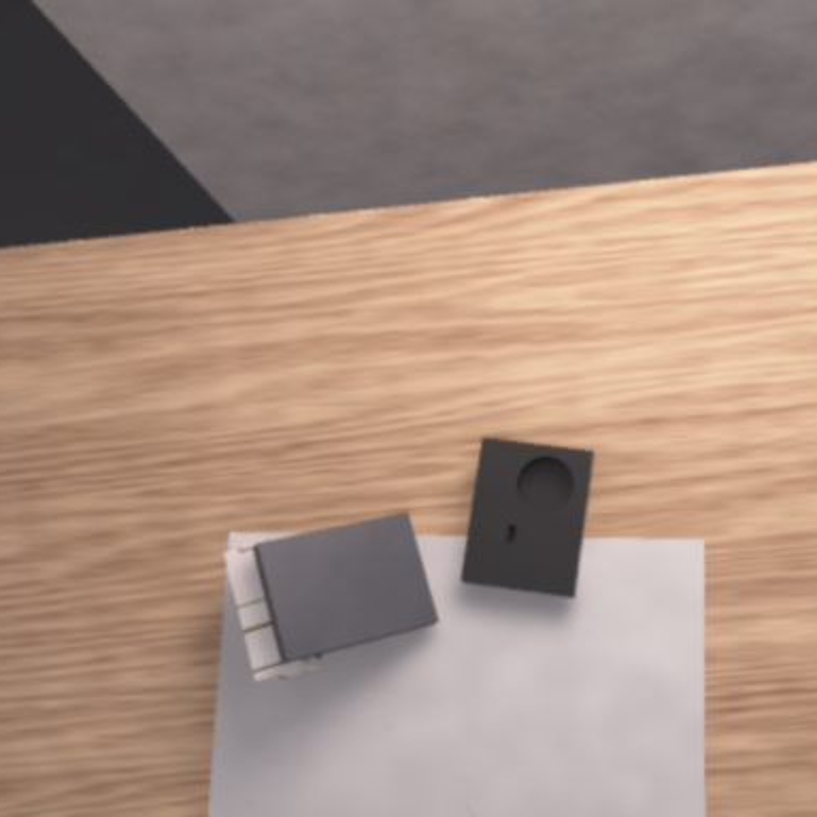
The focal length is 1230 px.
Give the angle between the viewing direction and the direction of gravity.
Approx. 16°
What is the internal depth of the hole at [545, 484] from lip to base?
Approx. 13 mm
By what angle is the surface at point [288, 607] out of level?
Approx. 32°
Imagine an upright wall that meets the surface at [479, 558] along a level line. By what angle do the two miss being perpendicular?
Approx. 0°
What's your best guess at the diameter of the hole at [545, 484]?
Approx. 35 mm
